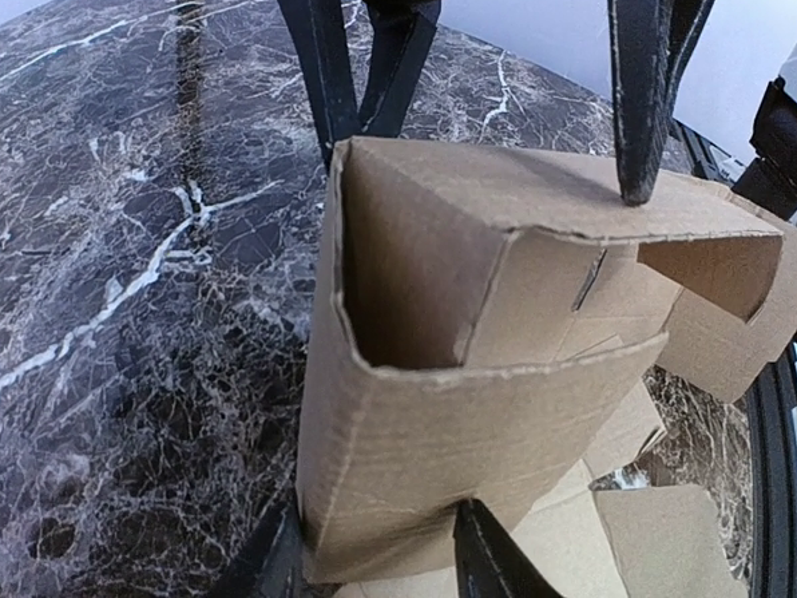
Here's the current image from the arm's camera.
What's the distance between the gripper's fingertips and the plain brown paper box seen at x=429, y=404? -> 0.050 metres.
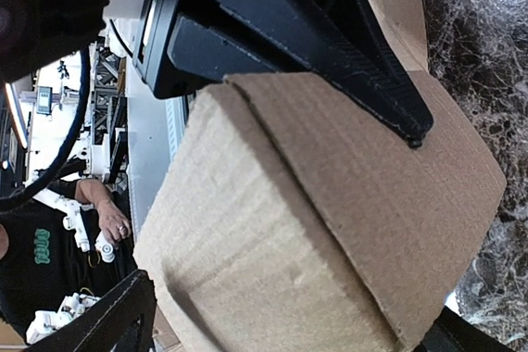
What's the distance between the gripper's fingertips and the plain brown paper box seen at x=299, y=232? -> 0.057 metres.
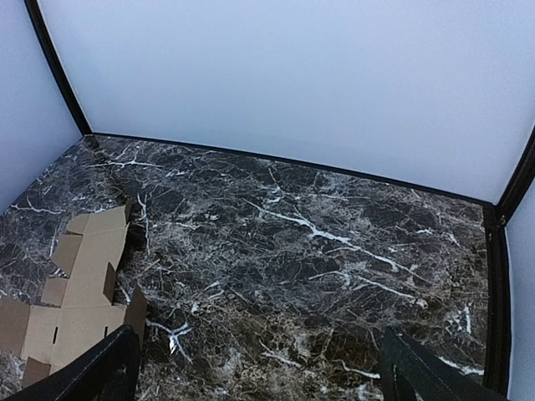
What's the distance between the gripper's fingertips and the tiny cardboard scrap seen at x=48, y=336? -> 0.444 metres.
